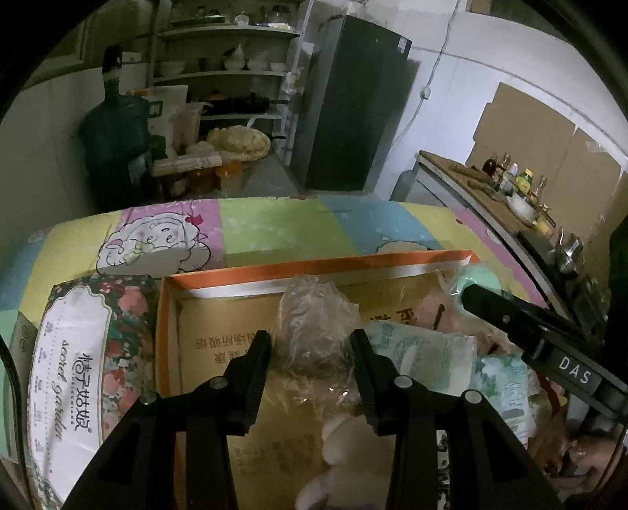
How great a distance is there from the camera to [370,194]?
210.0cm

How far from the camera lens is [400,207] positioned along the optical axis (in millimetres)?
321

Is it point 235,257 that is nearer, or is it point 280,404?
point 280,404

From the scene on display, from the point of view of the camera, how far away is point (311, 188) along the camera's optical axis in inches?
72.45

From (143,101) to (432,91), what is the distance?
1.739 m

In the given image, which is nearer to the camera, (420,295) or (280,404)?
(280,404)

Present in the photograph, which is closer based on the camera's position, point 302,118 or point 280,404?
point 280,404

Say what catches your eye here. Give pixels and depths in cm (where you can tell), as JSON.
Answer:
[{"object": "white plush toy", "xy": [348, 443], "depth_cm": 8.9}, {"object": "orange-rimmed cardboard box", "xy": [314, 264], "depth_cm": 16.4}, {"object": "blue water jug", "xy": [113, 130]}, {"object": "floral tissue pack", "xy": [75, 376]}]

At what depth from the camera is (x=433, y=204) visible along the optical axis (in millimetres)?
936

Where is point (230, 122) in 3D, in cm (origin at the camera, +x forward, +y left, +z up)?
(135.6, 55.6, 104.2)

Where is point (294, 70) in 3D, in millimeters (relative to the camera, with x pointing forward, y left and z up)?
(1161, 113, 1342)

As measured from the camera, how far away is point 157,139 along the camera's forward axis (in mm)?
733

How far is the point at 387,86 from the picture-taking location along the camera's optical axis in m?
1.281

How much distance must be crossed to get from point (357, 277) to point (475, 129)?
1.536 meters

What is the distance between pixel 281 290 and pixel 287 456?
11.1 centimetres

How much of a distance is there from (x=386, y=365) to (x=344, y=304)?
0.140 ft

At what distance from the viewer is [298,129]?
1.686 metres

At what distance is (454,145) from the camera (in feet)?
3.920
